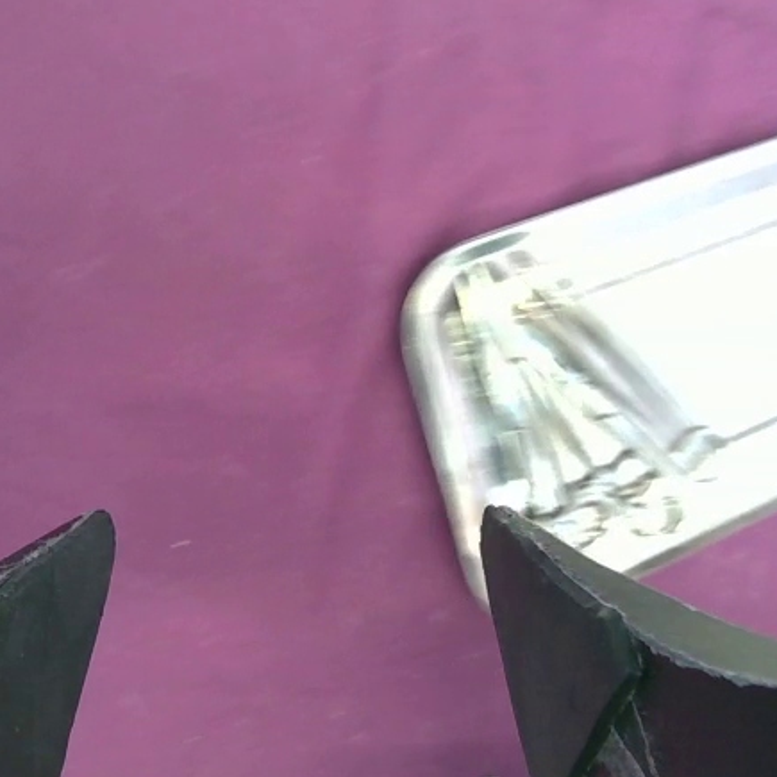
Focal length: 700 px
<question>Estimate the camera's range to the purple cloth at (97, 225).
Options: 33.5 centimetres | 22.9 centimetres</question>
<answer>22.9 centimetres</answer>
<question>Estimate the camera's range to the small shiny steel tray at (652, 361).
Options: 20.5 centimetres | 30.0 centimetres | 44.0 centimetres</question>
<answer>30.0 centimetres</answer>
<question>Relative to my gripper, is the purple cloth on the left or the right?
Options: right | left</question>
<answer>left</answer>
<question>Lateral offset direction of the small shiny steel tray relative to the TCP: left or right?
Options: left | right</question>
<answer>right</answer>
